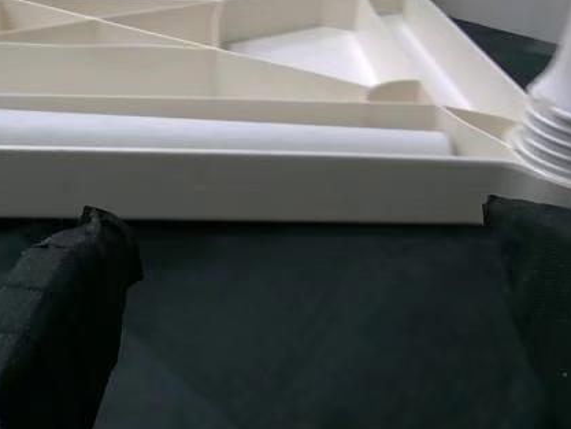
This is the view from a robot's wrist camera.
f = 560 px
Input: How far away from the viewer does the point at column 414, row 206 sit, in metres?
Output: 0.240 m
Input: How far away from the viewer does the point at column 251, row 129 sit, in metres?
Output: 0.241 m
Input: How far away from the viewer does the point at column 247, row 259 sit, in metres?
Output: 0.228 m
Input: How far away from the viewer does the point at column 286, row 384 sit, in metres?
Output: 0.183 m
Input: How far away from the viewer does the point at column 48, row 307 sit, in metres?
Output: 0.070 m
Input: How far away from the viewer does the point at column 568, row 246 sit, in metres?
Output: 0.081 m
